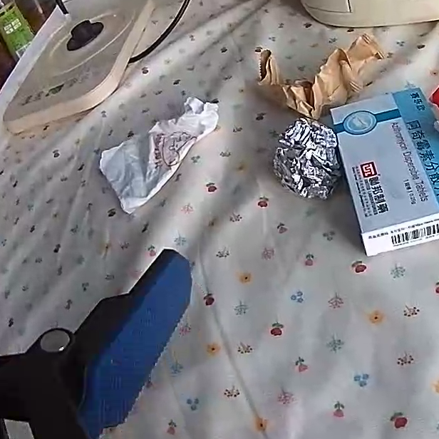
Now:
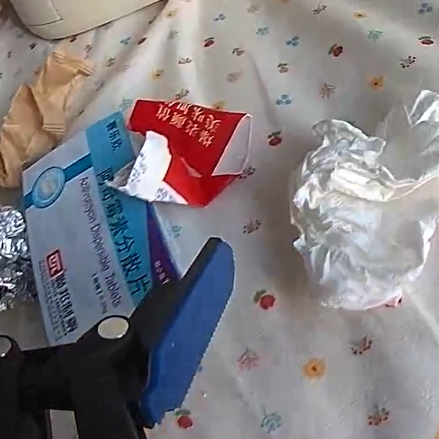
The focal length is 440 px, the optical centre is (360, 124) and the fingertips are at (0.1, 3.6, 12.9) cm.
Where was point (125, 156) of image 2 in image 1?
[429, 116]
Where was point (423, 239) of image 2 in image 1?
out of view
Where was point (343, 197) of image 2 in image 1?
out of view
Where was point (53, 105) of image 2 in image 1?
[353, 71]
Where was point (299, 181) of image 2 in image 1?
out of view
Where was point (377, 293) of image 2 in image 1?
out of view
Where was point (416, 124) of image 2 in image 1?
out of view
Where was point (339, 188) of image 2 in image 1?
out of view
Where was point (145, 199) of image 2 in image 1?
out of view
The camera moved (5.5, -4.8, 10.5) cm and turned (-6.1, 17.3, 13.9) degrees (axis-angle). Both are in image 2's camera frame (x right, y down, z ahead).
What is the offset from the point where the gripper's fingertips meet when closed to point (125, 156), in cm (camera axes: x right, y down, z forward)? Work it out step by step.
In image 1: (429, 116)
Lens distortion: too large to triangulate
Estimated depth: about 16.8 cm
Right of the camera: about -10.0 cm
Down from the camera: about 1.4 cm
From the fingertips = (right, down, depth) - fingertips = (-10.0, 1.4, 16.8) - (0.1, 3.6, 12.9) = (-10.1, -2.2, 3.9) cm
Between the fingers? no
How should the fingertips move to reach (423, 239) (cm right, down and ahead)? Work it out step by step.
In image 1: out of view, so can't triangulate
Estimated depth: about 14.3 cm
Right of the camera: about 2.1 cm
Down from the camera: about 3.9 cm
From the fingertips = (right, down, depth) - fingertips = (2.1, 3.9, 14.3) - (0.1, 3.6, 12.9) = (2.0, 0.3, 1.4) cm
Between the fingers? maybe
